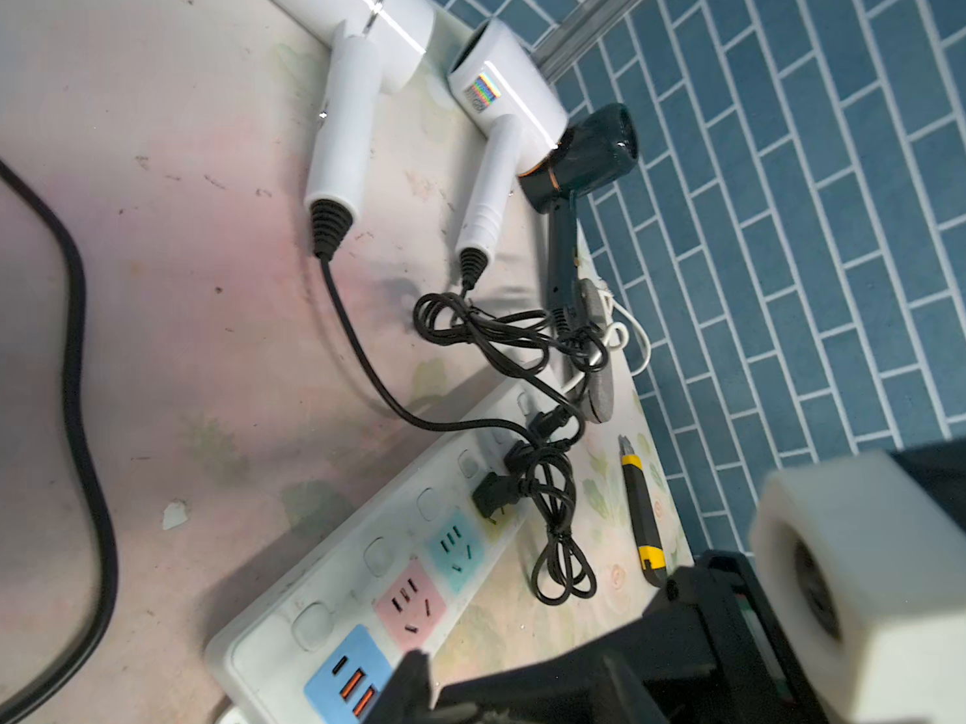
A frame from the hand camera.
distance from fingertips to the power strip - 0.137 m
